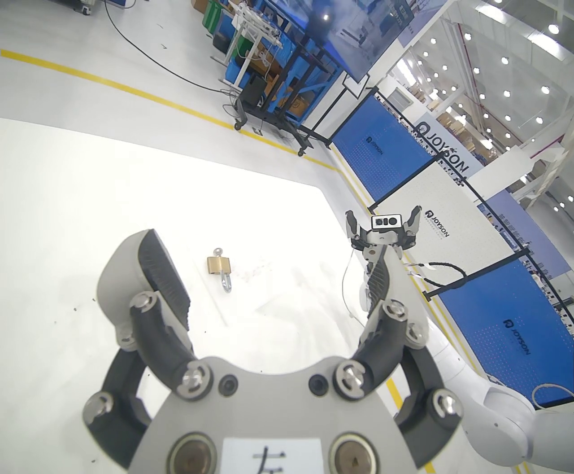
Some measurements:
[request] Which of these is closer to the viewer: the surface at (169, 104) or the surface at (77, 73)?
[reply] the surface at (77, 73)
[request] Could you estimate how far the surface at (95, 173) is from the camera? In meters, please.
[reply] 0.37 metres
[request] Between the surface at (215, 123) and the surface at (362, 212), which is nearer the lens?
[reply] the surface at (215, 123)
